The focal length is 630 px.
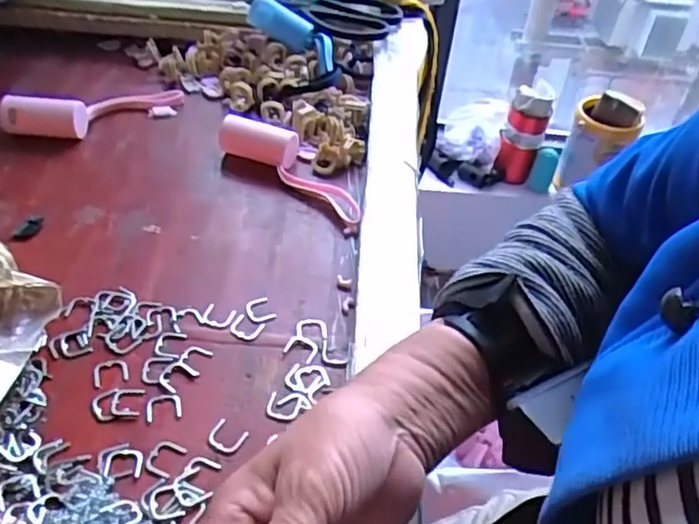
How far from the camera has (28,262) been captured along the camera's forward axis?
43.4cm

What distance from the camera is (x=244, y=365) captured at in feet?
1.283

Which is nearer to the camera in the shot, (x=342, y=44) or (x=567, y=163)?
(x=342, y=44)

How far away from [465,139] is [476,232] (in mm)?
198

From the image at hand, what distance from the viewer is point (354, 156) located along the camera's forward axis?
55.0cm

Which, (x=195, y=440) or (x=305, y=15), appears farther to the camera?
(x=305, y=15)

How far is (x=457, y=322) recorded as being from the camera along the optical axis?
0.301 m

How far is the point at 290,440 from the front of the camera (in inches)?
9.88

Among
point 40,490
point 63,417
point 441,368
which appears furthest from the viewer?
point 63,417

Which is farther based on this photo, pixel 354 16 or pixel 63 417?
pixel 354 16

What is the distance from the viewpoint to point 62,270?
0.432 m

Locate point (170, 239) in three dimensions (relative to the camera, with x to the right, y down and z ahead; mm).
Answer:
(-133, -16, 469)

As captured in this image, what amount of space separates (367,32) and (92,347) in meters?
0.411

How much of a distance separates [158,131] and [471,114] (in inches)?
33.17

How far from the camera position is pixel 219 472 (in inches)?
13.32

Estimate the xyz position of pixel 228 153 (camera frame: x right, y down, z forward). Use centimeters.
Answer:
(-10.4, -9.3, 54.3)

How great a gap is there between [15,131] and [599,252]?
0.477 m

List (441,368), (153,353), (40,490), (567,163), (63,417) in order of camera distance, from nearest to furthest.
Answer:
(441,368) < (40,490) < (63,417) < (153,353) < (567,163)

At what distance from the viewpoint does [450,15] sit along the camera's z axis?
0.803 m

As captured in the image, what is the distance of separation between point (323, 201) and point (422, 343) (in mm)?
233

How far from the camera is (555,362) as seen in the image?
303mm

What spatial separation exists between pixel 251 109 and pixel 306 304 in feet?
0.827

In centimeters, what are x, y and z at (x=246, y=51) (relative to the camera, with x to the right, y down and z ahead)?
(-10.5, -21.3, 64.1)
